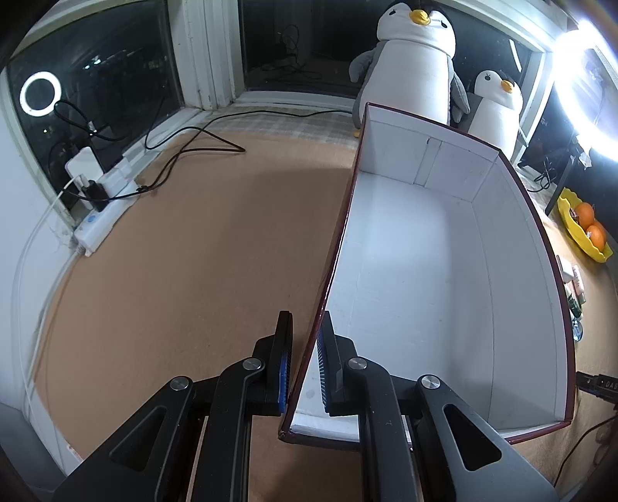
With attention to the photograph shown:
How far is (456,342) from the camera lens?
0.179 metres

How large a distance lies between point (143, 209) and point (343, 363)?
1.058 ft

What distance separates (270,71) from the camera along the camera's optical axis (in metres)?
0.434

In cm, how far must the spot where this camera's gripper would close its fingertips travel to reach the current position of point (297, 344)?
6.6

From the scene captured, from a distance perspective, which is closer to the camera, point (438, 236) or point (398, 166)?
point (438, 236)

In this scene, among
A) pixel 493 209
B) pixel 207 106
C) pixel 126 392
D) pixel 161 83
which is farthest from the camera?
pixel 207 106

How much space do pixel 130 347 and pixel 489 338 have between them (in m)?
0.357

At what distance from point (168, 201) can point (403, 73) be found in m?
0.400

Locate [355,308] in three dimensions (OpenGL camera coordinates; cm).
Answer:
(4.5, -4.5, -20.1)

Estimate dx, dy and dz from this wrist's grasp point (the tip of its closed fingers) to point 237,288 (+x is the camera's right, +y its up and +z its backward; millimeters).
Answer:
(-61, 5, -81)

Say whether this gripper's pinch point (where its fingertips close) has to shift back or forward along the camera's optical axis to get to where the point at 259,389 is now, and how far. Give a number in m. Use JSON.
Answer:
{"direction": "back", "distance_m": 0.059}

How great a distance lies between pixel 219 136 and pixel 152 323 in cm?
34.2

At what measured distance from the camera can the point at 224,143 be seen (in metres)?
0.359

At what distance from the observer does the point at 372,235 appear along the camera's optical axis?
0.246 metres

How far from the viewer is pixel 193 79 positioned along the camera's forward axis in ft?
1.263

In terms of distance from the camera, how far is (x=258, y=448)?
0.442ft

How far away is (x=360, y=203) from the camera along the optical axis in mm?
273

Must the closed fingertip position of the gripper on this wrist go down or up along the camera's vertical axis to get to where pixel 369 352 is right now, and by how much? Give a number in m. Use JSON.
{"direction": "down", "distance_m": 0.044}

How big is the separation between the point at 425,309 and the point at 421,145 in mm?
200

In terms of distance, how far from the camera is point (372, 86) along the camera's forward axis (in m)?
0.309

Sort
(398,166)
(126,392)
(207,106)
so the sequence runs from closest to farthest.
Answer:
(126,392), (398,166), (207,106)

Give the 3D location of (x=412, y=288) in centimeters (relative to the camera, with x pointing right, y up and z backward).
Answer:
(10.4, -3.1, -21.2)

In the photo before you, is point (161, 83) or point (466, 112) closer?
point (466, 112)

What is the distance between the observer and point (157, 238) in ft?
0.797

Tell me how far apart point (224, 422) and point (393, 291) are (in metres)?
0.190

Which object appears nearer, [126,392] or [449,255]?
[126,392]

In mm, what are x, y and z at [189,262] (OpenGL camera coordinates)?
(-118, -6, -226)
